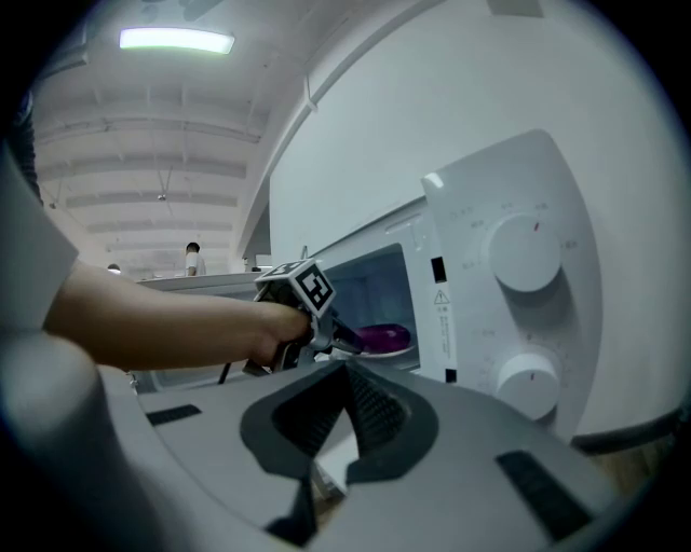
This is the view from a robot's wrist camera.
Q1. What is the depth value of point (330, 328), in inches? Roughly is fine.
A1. Depth: 9 in.

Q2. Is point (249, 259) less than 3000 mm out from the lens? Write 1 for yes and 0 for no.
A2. 0

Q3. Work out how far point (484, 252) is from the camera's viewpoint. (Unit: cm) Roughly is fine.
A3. 8 cm from the camera.

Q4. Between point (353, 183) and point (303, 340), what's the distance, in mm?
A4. About 703 mm.

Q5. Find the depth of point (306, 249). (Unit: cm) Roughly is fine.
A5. It's about 101 cm away.

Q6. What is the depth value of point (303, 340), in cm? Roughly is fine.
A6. I'd say 19 cm.

